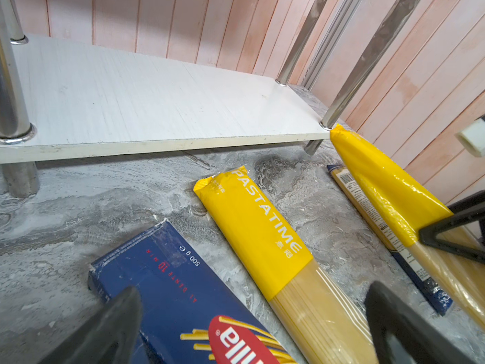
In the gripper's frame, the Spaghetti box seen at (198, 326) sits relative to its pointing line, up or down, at eighty-six millimetres down.
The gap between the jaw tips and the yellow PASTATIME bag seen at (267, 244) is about one hundred sixty-nine millimetres.
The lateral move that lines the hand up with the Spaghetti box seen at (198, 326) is thirty-eight millimetres to the left.
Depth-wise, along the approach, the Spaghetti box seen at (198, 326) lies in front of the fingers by forty-one millimetres.
